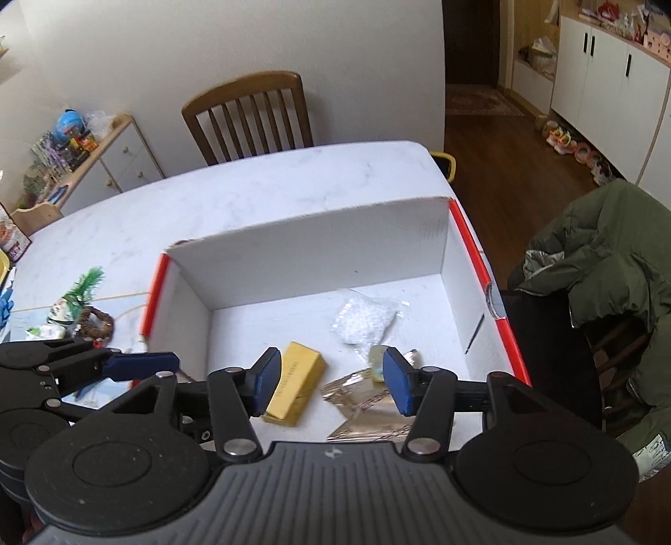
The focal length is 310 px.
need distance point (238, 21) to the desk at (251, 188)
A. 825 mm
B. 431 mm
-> A
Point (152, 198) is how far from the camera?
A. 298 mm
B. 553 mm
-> B
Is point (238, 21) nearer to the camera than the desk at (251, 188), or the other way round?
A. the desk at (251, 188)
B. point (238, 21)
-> A
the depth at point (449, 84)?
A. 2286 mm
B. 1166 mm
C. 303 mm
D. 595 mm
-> A
